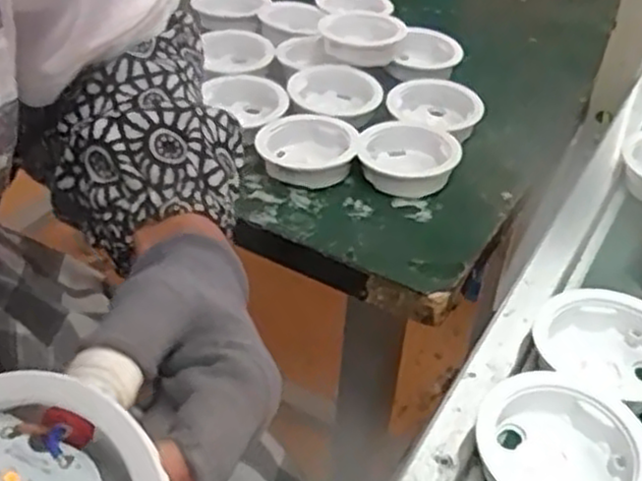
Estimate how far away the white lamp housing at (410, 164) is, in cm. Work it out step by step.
Edge pixels: (356, 156), (462, 156)
True size ≈ 7.5 cm
Size in pixels = 462 − 356 = 106 px
Focal length ≈ 760 px
Distance = focal length × true size ÷ size in pixels = 760 × 7.5 ÷ 106 = 53.8 cm
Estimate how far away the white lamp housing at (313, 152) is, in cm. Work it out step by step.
Edge pixels: (254, 146), (357, 146)
True size ≈ 7.3 cm
Size in pixels = 357 − 254 = 103 px
Distance = focal length × true size ÷ size in pixels = 760 × 7.3 ÷ 103 = 53.9 cm
